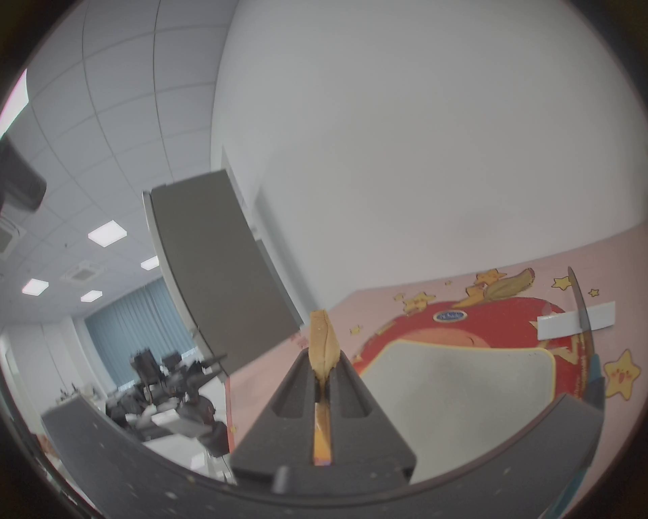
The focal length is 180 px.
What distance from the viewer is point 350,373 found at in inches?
2.70

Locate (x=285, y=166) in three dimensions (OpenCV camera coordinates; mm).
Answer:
(-185, -452, 778)

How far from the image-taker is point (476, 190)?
0.284m

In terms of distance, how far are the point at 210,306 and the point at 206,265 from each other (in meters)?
0.201

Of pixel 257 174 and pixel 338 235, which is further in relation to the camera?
pixel 257 174

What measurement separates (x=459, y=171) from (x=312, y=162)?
1.692 feet

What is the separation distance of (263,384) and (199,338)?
561 millimetres

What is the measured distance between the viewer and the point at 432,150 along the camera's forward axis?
322mm

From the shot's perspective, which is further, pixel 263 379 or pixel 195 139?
pixel 195 139

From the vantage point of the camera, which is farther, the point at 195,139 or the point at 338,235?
the point at 195,139

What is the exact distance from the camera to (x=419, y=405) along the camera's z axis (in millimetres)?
150

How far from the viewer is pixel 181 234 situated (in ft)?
2.392

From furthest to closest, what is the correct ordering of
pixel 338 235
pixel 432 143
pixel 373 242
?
pixel 338 235 → pixel 373 242 → pixel 432 143

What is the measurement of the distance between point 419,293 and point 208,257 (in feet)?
2.994

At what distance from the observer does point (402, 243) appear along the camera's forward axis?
0.489m

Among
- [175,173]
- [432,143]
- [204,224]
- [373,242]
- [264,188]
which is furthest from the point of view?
[175,173]

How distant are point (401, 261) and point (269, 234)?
1012 millimetres

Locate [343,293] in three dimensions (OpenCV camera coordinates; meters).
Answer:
(0.094, 0.162, 0.834)

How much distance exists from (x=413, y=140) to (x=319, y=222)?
49.1 centimetres

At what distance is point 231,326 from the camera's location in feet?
2.541

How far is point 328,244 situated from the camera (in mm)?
763

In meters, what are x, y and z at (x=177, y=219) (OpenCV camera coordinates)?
(-0.751, -0.209, 0.727)

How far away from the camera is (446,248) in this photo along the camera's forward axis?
39.0 cm
